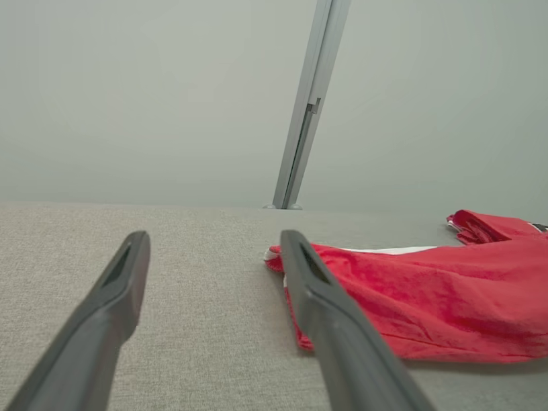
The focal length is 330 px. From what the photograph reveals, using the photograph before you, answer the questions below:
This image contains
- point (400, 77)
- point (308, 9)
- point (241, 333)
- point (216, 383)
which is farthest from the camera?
point (400, 77)

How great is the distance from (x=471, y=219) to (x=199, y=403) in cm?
47.0

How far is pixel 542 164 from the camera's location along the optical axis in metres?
1.032

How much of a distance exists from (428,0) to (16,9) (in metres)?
0.798

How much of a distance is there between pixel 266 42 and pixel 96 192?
477mm

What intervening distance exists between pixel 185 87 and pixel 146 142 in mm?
140

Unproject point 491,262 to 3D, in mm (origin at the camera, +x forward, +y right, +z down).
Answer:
(339, 201, 53)

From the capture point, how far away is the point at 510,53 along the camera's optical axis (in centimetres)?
83.3

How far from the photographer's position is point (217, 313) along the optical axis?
27.4cm

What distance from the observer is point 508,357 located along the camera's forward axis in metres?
0.277

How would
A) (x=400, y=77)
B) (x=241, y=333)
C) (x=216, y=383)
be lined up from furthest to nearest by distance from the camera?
(x=400, y=77) → (x=241, y=333) → (x=216, y=383)

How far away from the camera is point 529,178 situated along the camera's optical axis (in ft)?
3.425

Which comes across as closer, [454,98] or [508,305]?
[508,305]

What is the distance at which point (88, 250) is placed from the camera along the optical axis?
31.6 cm

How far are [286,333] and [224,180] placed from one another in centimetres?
53.1

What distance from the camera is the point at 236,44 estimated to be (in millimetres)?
635

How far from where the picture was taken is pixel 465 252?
34.7 cm

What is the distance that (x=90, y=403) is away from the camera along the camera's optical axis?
5.7 centimetres

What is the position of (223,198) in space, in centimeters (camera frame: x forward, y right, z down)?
(77.7, -11.8, -1.5)

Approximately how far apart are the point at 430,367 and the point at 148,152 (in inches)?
23.79

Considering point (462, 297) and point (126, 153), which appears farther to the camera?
point (126, 153)

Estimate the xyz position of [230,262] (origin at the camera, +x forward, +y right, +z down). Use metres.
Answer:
(0.343, -0.045, 0.059)

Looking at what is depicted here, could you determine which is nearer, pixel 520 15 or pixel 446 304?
pixel 446 304
